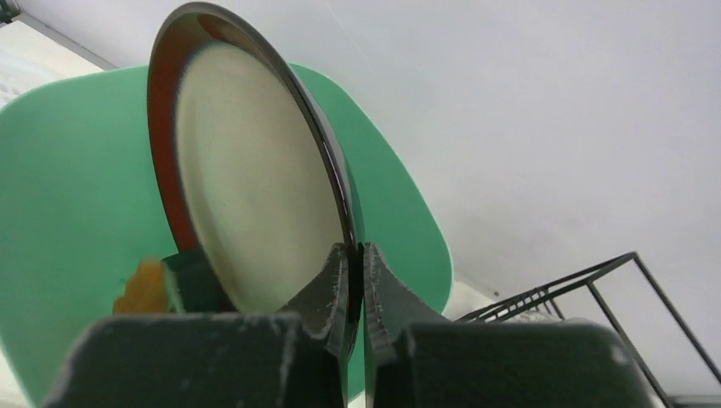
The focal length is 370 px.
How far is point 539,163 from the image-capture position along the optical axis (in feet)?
1.248

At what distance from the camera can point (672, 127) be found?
1.009 feet

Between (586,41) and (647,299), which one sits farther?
(647,299)

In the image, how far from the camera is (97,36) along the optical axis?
1.570ft

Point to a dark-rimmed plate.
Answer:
[255,195]

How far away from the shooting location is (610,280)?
0.467m

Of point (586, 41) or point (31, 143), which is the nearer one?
point (31, 143)

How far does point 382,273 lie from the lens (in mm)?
107

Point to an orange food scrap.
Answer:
(140, 289)

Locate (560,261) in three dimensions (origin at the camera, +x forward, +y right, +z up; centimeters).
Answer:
(47.7, 26.9, -7.7)

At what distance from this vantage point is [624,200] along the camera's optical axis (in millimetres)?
374

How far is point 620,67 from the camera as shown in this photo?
0.289 meters

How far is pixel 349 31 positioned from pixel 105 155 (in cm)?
23.3

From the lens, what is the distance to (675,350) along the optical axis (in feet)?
1.706

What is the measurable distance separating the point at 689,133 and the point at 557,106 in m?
0.108

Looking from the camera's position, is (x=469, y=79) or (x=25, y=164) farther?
(x=469, y=79)

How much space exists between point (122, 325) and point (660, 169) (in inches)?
17.06

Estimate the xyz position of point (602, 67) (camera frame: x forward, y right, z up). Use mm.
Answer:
(294, 200, 110)

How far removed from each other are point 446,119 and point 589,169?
151 millimetres
